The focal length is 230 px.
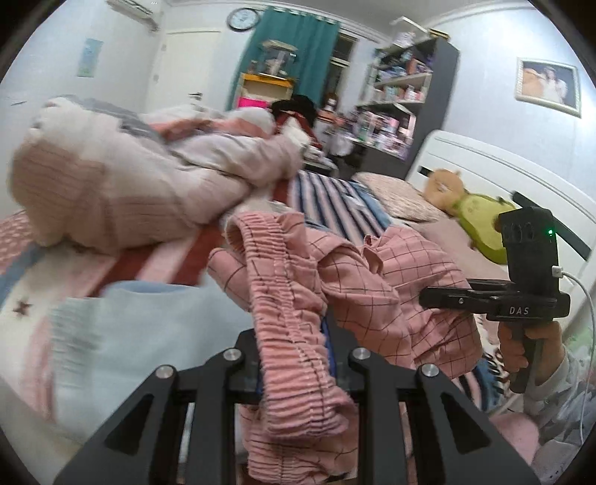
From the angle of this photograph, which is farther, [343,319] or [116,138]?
[116,138]

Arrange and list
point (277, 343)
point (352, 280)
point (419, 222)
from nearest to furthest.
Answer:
point (277, 343) → point (352, 280) → point (419, 222)

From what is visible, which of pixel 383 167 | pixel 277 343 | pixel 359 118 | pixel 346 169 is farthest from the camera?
pixel 359 118

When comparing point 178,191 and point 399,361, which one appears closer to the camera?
point 399,361

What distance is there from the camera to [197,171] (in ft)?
1.71

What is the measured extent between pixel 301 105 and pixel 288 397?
2327 mm

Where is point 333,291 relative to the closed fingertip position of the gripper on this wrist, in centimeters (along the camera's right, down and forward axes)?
(2.1, -1.3, -0.8)

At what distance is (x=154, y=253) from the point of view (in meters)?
0.39

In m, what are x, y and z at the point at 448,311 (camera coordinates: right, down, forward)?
(0.143, 0.057, 0.175)

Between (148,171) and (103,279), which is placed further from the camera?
(148,171)

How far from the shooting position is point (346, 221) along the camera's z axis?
2.744ft

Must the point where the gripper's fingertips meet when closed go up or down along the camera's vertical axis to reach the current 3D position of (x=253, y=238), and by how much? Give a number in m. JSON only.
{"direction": "up", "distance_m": 0.040}

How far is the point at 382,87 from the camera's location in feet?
6.55

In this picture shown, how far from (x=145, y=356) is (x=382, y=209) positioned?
1.15 meters

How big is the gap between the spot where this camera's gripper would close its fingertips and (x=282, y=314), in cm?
4.4

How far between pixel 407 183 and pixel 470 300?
1624 mm

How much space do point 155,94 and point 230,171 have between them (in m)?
3.07

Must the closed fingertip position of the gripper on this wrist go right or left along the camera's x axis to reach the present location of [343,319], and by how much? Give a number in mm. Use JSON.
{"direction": "right", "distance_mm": 29}

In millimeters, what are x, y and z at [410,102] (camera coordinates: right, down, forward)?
(948, -1227, 1421)

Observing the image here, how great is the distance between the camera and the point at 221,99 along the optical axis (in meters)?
2.42

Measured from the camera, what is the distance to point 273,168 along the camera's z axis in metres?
0.81

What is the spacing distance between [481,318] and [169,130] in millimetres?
1041

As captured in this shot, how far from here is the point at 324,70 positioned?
2.24 meters

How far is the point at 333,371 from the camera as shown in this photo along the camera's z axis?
77 millimetres

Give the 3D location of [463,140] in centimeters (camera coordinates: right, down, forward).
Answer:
(108.0, -71.7, 105.1)

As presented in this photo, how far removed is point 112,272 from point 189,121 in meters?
0.50

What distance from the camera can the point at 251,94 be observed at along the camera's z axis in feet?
7.63
